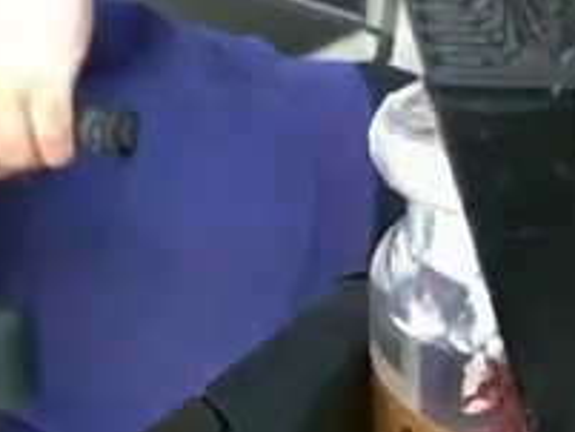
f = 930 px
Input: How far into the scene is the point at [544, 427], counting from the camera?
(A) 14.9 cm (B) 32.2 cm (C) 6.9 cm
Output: C
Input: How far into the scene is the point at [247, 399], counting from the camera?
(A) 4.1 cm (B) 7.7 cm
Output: B
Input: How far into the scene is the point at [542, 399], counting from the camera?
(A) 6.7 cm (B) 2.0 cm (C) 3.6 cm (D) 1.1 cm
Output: A
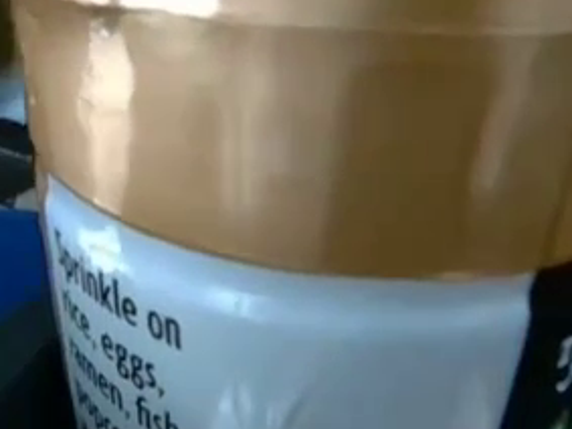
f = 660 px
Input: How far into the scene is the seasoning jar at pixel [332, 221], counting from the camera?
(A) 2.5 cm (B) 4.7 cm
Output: B
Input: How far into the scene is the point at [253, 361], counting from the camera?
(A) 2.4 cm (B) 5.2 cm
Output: B
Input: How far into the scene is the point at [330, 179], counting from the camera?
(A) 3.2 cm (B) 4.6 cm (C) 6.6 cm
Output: B
